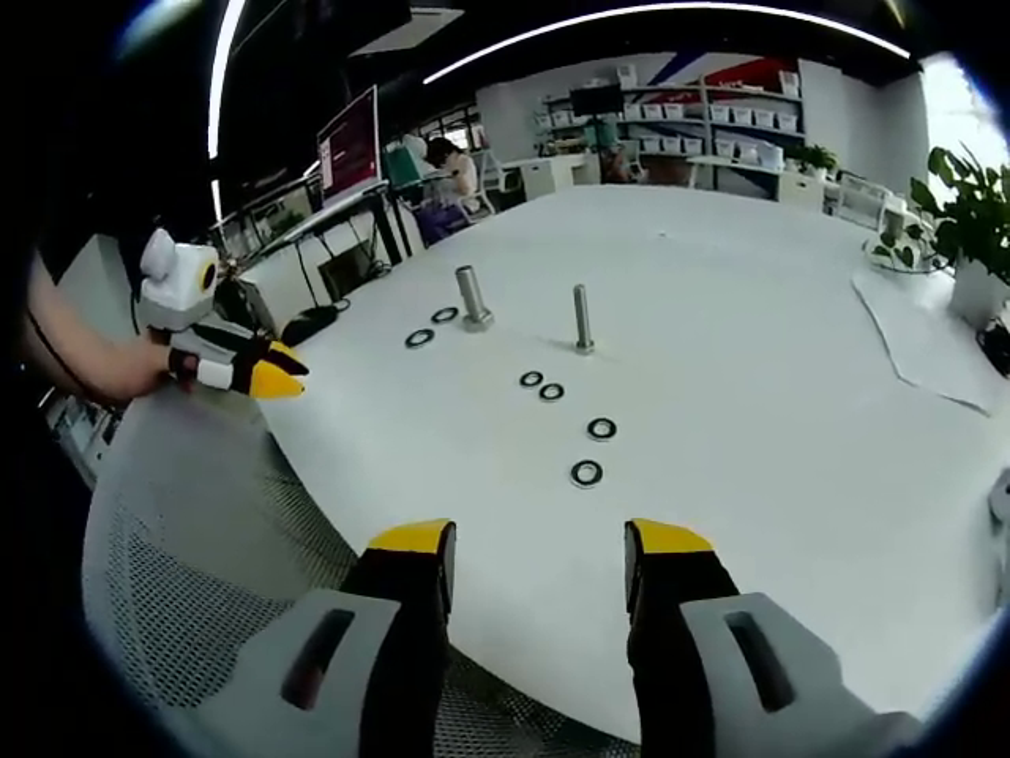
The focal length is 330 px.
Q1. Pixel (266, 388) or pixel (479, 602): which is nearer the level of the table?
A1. pixel (479, 602)

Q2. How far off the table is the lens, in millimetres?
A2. about 173 millimeters

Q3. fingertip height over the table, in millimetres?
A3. about 49 millimeters

